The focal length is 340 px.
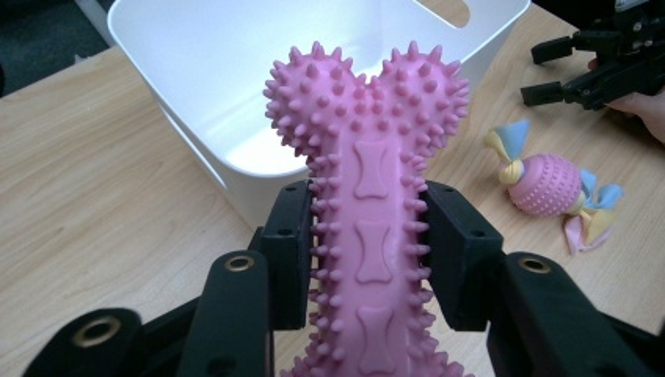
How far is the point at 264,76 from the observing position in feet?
1.162

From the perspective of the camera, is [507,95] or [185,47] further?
[507,95]

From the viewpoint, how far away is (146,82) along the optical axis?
188mm

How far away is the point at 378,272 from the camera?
0.081 m

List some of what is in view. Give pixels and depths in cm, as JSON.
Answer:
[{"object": "pink spiky bone toy", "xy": [369, 181], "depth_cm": 8.7}]

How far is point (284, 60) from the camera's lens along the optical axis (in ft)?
1.180

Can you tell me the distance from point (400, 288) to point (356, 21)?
36.5cm

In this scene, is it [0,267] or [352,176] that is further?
[0,267]

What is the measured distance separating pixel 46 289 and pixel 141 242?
0.249 feet

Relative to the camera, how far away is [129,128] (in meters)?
0.345

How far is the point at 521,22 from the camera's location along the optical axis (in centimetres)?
46.6

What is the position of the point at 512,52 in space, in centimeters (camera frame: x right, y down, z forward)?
(23.1, -17.5, 43.5)

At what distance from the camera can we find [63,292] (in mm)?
269

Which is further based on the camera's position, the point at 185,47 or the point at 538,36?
the point at 538,36

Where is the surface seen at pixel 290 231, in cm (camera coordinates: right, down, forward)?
(-0.9, 1.0, 7.6)

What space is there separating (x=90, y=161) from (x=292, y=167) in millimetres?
194

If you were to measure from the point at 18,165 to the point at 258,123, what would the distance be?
22.6cm

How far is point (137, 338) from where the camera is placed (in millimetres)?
55
